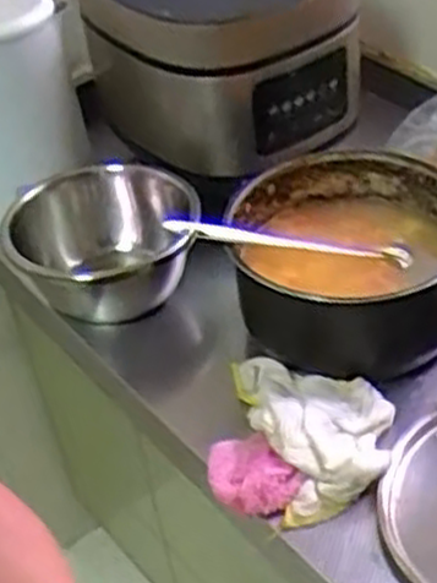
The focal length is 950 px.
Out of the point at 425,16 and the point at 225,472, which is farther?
the point at 425,16

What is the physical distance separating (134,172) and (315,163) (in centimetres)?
19.3

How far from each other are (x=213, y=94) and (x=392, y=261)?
0.276 metres

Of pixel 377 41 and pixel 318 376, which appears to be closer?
pixel 318 376

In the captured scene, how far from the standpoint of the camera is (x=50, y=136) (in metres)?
1.004

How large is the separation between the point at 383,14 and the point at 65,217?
1.554 feet

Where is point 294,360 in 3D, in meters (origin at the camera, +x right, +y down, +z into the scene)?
(0.069, 0.063, 0.855)

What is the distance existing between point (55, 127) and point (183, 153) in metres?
0.147

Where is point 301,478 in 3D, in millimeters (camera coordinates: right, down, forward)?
(67, 150, 749)

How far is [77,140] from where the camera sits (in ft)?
3.480

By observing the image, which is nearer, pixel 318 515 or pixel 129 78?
pixel 318 515

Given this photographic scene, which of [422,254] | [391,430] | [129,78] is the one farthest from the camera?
[129,78]

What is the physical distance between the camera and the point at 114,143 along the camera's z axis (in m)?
1.151

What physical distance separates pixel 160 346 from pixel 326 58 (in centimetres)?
34.5

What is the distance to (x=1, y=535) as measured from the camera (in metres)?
0.404

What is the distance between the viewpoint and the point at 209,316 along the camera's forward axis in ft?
3.377

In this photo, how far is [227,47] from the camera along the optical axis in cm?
93.3

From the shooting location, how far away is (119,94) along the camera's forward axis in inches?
44.58

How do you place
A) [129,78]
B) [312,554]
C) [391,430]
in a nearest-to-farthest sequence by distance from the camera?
[312,554] → [391,430] → [129,78]

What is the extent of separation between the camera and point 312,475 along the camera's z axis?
74.9cm

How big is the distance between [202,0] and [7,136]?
241 mm

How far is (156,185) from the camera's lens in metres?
0.989

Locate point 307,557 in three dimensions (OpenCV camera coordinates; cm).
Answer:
(6.9, 20.6, 71.8)
